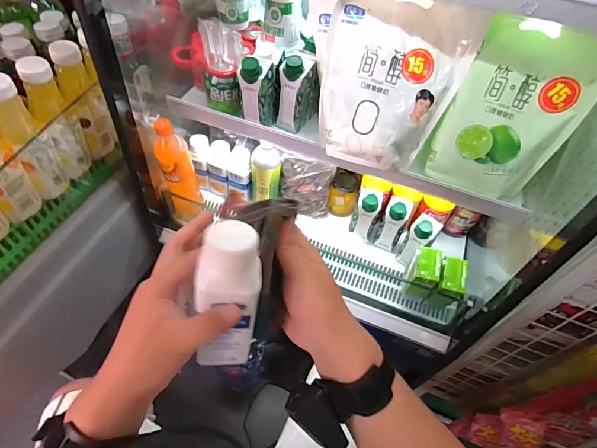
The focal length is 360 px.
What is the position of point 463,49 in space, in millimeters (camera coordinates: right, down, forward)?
(241, -254, 526)

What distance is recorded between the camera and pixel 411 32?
1.759 feet

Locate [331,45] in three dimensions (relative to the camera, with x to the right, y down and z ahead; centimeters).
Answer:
(5.1, -27.2, 55.1)

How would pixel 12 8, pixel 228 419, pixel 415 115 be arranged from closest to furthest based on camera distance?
pixel 415 115
pixel 12 8
pixel 228 419

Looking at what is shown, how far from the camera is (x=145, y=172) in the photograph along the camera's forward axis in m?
0.71

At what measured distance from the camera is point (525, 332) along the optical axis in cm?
62.4

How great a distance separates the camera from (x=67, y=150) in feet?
1.99

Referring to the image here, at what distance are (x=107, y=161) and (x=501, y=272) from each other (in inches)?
33.92

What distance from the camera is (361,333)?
1.075 ft

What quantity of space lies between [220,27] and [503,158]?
0.53 m

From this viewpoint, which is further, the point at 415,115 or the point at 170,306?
the point at 415,115

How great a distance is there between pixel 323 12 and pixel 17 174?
20.65 inches

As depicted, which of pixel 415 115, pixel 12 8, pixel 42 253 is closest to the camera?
pixel 415 115

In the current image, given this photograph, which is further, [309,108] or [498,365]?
[498,365]

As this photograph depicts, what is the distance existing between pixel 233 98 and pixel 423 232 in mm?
437

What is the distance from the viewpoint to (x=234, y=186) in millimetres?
844

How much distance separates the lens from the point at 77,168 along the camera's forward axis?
0.65 m

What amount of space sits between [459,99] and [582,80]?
0.517 ft

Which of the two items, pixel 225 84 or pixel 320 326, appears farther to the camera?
pixel 225 84

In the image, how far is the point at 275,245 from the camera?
0.31 meters

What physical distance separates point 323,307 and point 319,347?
41 millimetres

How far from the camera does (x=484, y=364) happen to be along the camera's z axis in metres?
0.76

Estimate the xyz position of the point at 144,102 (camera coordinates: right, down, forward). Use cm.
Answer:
(-31.1, -24.5, 73.0)
